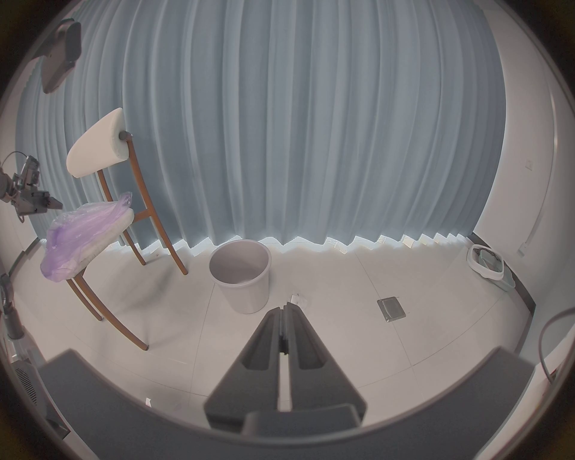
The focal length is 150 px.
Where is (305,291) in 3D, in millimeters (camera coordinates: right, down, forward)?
(80, 259, 636)

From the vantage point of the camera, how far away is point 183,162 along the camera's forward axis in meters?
0.612

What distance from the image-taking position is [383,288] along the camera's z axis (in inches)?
24.68

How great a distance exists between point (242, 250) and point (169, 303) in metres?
0.425

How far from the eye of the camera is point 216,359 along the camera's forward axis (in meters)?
0.393

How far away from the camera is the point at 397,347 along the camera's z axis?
0.406 metres

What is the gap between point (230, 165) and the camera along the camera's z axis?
63.1 cm

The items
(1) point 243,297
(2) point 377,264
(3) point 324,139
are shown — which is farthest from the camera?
(2) point 377,264

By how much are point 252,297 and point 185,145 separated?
0.723 metres

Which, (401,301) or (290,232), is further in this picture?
(290,232)

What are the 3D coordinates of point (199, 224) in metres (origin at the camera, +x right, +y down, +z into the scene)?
(-0.505, -0.035, 0.825)

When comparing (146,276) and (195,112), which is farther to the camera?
(146,276)

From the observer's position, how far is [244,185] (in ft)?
2.267

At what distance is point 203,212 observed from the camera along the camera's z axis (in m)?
0.729

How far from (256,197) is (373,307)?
73.5 cm

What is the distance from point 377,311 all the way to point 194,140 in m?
1.031

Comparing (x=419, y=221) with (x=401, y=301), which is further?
(x=419, y=221)

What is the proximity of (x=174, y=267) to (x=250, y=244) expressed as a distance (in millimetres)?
529

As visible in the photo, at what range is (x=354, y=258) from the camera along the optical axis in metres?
0.802

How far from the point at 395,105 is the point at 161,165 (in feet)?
3.549

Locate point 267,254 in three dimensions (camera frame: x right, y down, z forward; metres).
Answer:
(-0.065, 0.077, 0.508)

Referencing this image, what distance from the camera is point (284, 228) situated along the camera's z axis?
80.5 centimetres

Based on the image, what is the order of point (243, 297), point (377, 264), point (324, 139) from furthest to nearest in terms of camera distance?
point (377, 264)
point (324, 139)
point (243, 297)
